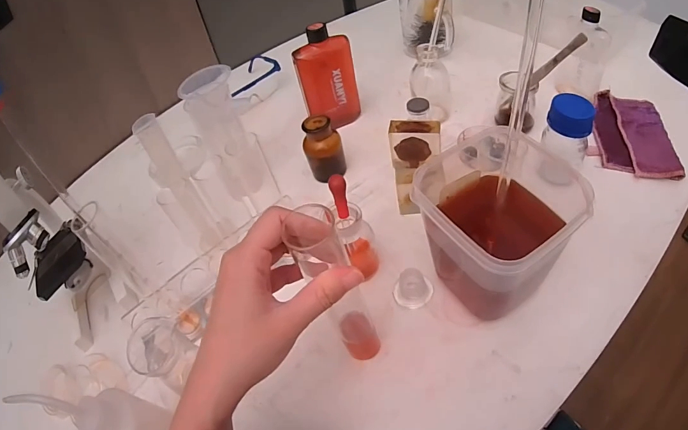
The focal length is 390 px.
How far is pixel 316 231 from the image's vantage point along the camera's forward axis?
0.232 m

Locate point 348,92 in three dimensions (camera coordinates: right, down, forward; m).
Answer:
(0.003, -0.168, 0.524)

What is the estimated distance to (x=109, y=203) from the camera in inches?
22.71

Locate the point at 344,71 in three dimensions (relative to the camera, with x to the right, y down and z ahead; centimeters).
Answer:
(-0.3, -18.9, 49.6)

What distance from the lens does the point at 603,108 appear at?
477 mm

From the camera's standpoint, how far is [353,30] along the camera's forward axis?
33.03 inches

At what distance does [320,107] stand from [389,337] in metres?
0.317

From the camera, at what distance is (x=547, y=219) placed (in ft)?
0.983

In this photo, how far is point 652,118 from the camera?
0.440m

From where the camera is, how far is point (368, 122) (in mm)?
544

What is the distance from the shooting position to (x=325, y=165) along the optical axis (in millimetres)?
496

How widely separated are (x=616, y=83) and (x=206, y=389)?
0.792m

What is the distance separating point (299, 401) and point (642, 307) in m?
1.342

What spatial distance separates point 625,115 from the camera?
1.483 ft

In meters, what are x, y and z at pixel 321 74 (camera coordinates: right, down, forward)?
(-0.033, -0.180, 0.483)

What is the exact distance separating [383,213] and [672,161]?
0.400 meters
